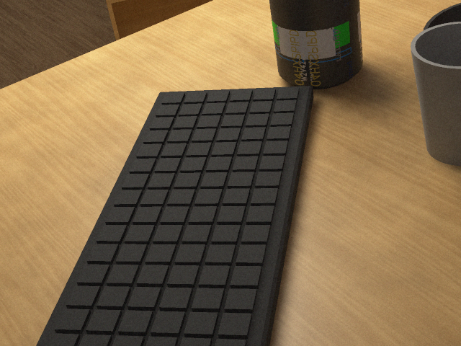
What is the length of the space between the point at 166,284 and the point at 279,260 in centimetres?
6.8

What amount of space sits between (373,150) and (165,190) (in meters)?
0.155

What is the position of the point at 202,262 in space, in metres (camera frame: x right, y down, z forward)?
(-0.017, 0.054, 0.474)

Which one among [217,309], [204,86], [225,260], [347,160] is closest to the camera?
[217,309]

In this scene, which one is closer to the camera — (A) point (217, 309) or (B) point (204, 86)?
(A) point (217, 309)

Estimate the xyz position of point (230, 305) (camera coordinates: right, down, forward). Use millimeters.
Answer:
(0, 74, 436)

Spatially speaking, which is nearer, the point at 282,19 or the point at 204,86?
the point at 282,19

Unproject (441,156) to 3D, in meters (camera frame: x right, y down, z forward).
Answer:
(0.146, -0.011, 0.540)

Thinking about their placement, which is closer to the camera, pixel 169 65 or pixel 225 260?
pixel 225 260

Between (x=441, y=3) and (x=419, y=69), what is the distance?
27.2cm

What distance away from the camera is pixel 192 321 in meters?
0.430

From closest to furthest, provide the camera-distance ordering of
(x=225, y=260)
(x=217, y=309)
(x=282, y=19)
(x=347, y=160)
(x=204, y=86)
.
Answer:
(x=217, y=309)
(x=225, y=260)
(x=347, y=160)
(x=282, y=19)
(x=204, y=86)

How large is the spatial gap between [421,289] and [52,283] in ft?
0.749

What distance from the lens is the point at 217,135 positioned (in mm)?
584

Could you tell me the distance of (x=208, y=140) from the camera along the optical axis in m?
0.580

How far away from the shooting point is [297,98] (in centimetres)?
61.6

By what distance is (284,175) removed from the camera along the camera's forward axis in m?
0.535

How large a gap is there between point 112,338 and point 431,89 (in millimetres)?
255

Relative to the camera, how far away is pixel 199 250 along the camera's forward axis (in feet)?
1.570

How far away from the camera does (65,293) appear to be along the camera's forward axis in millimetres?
469

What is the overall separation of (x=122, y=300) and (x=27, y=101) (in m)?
0.318

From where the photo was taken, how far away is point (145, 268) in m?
0.472

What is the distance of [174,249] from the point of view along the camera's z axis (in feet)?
1.588
